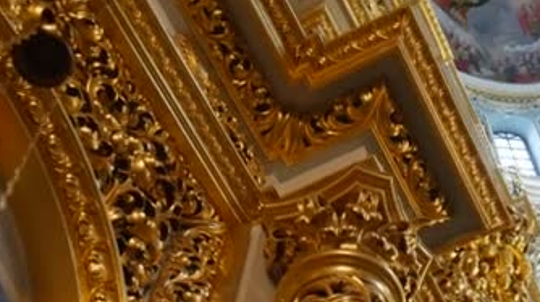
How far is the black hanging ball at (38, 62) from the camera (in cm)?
289.3
